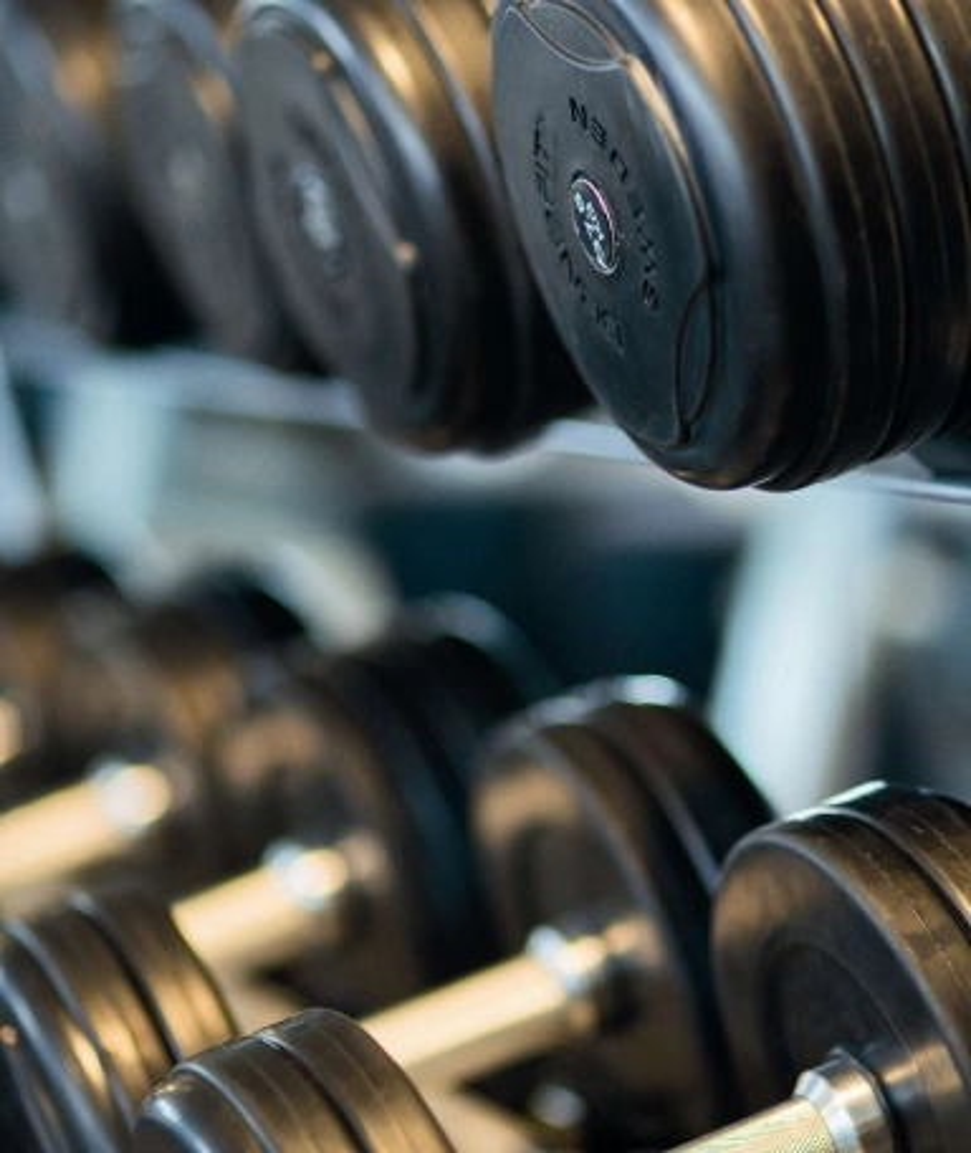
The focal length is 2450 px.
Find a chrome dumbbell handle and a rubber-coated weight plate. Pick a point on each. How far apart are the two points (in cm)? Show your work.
Chrome dumbbell handle: pixel (501, 1012), depth ≈ 87.7 cm
Rubber-coated weight plate: pixel (410, 825), depth ≈ 96.8 cm
Difference in the image plane ≈ 6.8 cm
Depth difference = 96.8 − 87.7 = 9.1 cm
Total distance = √(difference in the image plane² + depth difference²) = √(6.8² + 9.1²) = 11.4 cm
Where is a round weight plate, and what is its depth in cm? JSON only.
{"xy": [610, 886], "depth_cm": 87.0}
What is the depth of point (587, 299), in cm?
73.7
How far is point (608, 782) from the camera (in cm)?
85.0
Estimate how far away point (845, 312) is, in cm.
66.9
